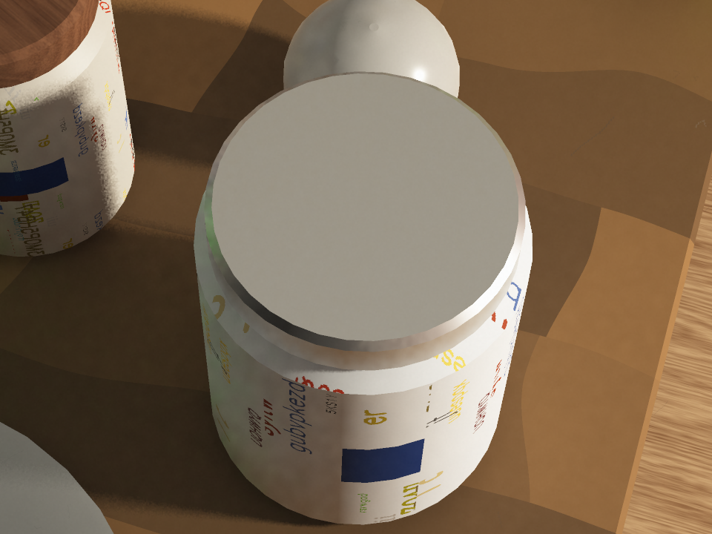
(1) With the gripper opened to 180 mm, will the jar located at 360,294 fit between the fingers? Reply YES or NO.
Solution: YES.
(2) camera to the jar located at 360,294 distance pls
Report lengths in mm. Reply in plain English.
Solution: 479 mm or so.
